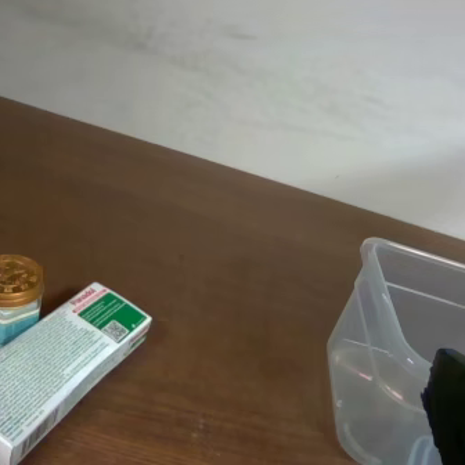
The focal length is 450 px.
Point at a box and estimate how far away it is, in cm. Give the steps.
Position in the image: (49, 367)
Opposite edges: (20, 337), (80, 398)
Apparent size = √((80 - 20)² + (398 - 337)²) = 86 px
Physical size ≈ 5.0 cm
Distance from the camera = focal length · physical size / apparent size = 450 · 5.0 / 86 = 26.2 cm
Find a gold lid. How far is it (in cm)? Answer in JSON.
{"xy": [8, 278], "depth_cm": 26.6}
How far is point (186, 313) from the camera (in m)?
0.360
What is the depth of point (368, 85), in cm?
57.2
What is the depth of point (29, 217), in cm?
40.7
